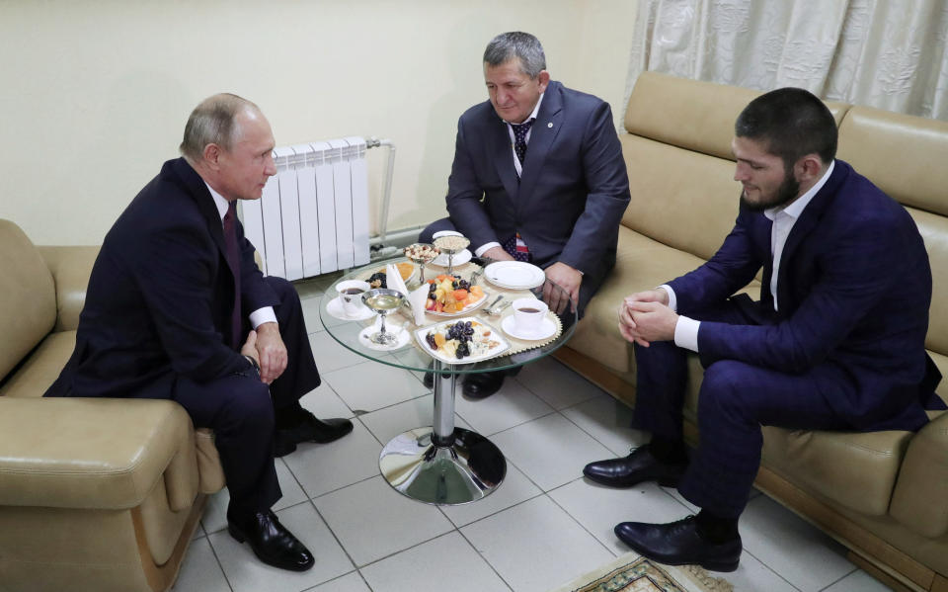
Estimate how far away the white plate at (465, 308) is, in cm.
218.1
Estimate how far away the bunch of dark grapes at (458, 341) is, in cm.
201.6
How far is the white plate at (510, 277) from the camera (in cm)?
241.6
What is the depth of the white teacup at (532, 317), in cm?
208.4
